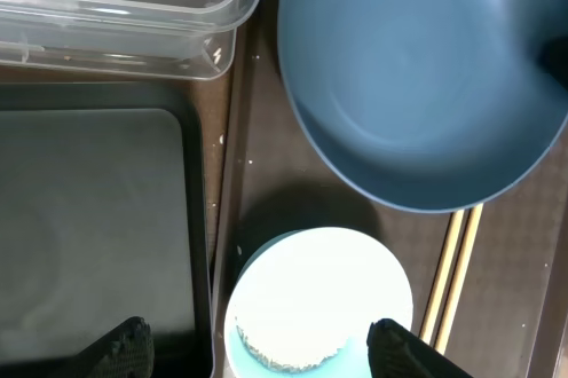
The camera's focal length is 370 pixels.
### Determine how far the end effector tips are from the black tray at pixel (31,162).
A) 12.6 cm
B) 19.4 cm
B)

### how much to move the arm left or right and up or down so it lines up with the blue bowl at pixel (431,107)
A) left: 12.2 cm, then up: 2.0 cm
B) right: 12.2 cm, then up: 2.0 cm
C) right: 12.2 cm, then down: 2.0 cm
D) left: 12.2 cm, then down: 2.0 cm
B)

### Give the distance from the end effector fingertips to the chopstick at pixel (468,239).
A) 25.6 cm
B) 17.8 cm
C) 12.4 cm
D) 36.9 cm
A)

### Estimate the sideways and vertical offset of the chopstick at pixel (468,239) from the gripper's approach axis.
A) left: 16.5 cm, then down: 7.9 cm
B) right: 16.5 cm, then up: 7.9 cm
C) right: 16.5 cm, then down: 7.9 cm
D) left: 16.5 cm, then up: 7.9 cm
C)

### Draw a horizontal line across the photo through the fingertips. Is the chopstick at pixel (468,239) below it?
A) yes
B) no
B)

